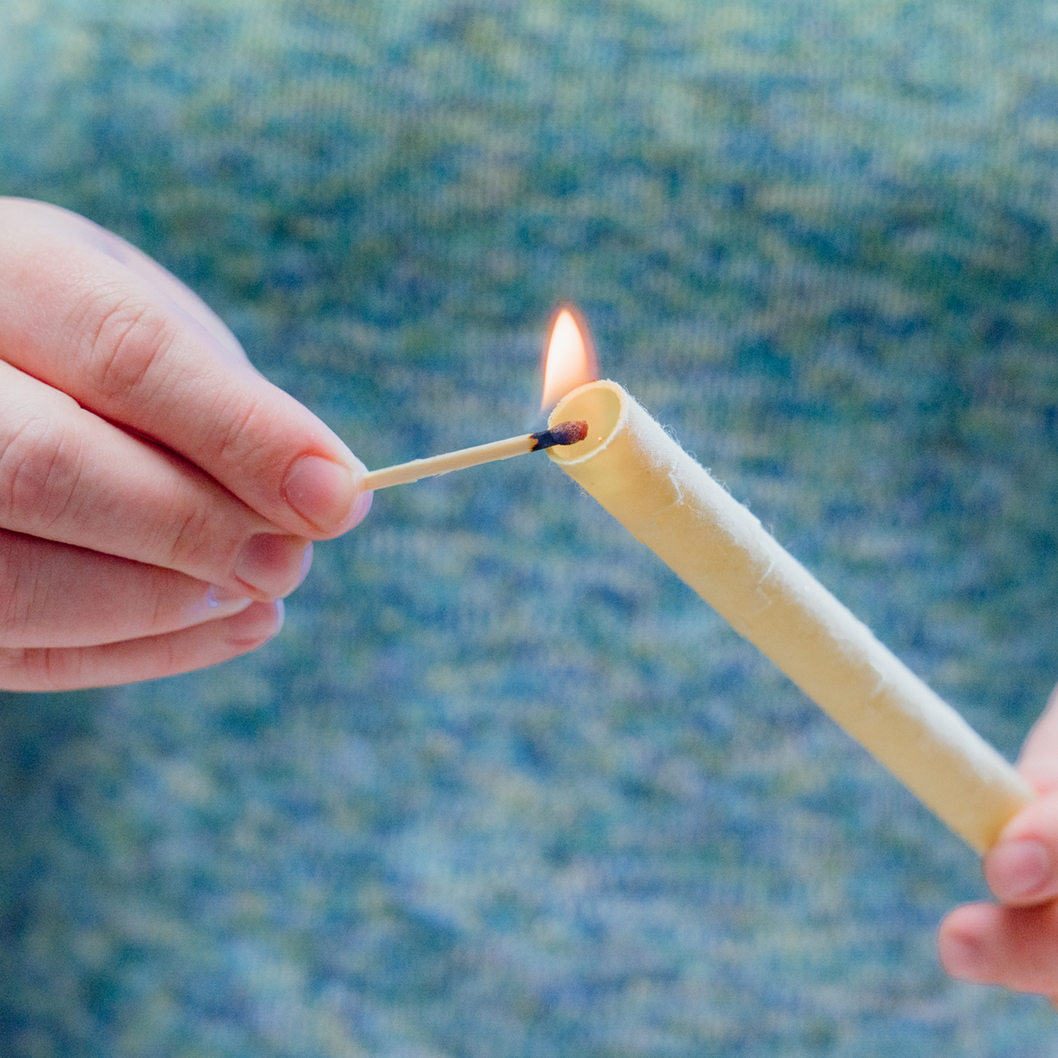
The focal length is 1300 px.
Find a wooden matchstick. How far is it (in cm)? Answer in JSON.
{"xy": [474, 455], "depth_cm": 20.3}
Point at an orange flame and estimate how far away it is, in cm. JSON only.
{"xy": [568, 358], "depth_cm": 22.0}
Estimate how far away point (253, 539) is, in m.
0.242
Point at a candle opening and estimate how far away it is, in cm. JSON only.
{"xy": [596, 416], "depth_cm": 20.5}
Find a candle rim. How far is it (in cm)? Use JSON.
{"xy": [592, 427], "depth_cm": 20.5}
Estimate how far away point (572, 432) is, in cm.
20.1
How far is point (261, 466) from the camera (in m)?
0.230
